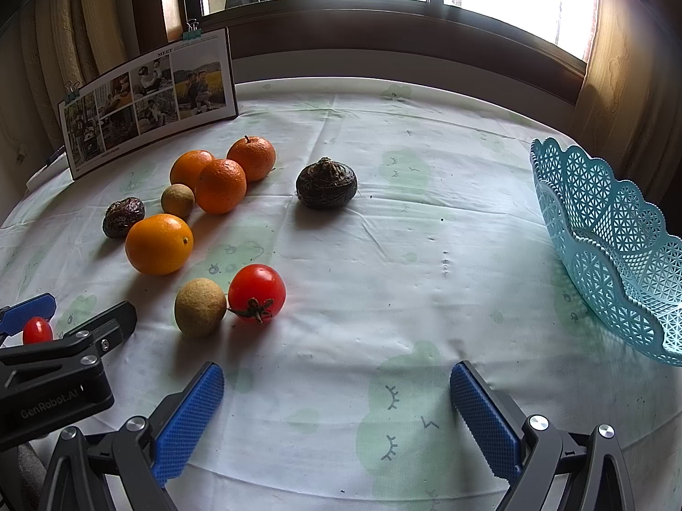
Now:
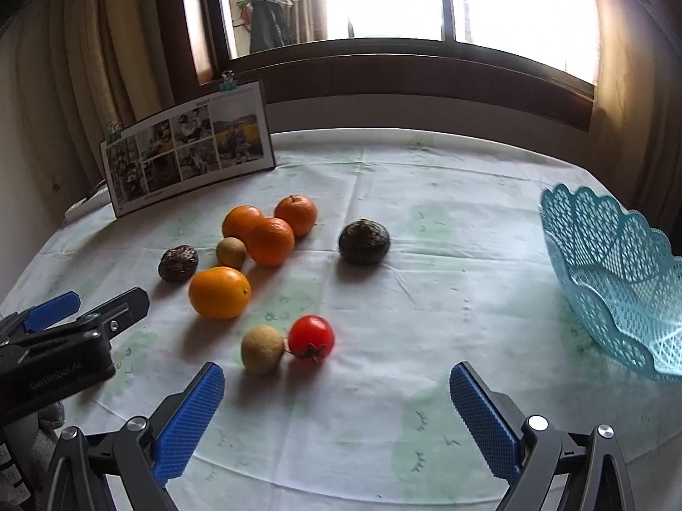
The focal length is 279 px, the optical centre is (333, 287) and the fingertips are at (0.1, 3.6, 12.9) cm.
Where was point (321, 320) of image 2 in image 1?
[268, 271]
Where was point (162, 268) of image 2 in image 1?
[106, 224]
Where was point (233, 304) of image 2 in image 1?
[172, 256]
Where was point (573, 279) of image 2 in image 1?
[576, 236]
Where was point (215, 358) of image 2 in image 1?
[154, 321]
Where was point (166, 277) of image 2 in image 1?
[110, 233]
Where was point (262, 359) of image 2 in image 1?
[196, 318]
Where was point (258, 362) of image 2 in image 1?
[193, 322]
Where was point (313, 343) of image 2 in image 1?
[256, 297]
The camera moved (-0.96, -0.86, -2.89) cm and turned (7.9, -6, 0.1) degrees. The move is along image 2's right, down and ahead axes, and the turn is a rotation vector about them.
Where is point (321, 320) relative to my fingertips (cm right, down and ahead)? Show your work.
Match in image 1: (268, 271)
Lens distortion: small
Corrected for the turn = (268, 271) rotated by (-7.9, 6, -0.1) degrees = (298, 310)
Shift in x = 298 - 321 = -23 px
Pixels from centre = 298 - 333 = -35 px
Depth = (focal length * move right - pixels from centre * move ahead) / shift = (279 * (-0.96) - (-35) * (-2.89)) / (-23) = (-267.84 - 101.15) / (-23) = -368.99 / (-23) = 16.0 cm
Right of the camera = (x - centre x) * depth / focal length = (321 - 333) * 16.0 / 279 = -0.7 cm
Down from the camera = (y - centre y) * depth / focal length = (320 - 287) * 16.0 / 279 = 1.9 cm
Offset = (right, down, depth) - fingertips = (-0.7, 1.9, 16.0) - (0.1, 3.6, 12.9) = (-0.8, -1.7, 3.1) cm
Between the fingers? no
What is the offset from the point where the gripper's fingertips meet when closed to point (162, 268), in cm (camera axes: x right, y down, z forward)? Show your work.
Match in image 1: (106, 224)
Lens distortion: too large to triangulate
Estimated depth: about 21.4 cm
Right of the camera: about -15.2 cm
Down from the camera: about -1.7 cm
Offset = (right, down, depth) - fingertips = (-15.2, -1.7, 21.4) - (0.1, 3.6, 12.9) = (-15.3, -5.3, 8.5) cm
Between the fingers? no
